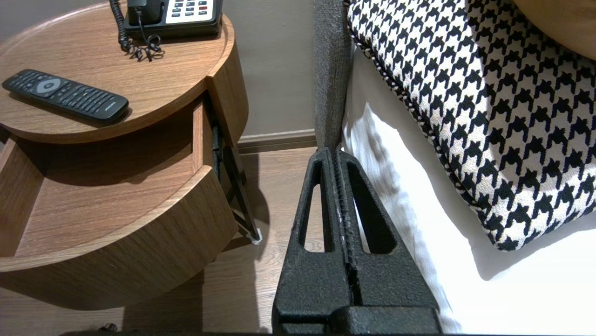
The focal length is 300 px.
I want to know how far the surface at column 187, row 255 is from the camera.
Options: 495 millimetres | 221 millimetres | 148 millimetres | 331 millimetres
331 millimetres
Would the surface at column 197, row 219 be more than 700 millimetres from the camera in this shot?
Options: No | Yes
No
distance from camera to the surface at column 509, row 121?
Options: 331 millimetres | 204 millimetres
204 millimetres
